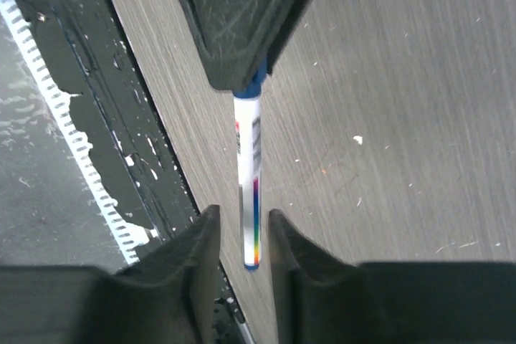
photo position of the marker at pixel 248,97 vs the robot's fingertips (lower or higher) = higher
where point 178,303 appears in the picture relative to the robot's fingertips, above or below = below
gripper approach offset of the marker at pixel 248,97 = 1cm
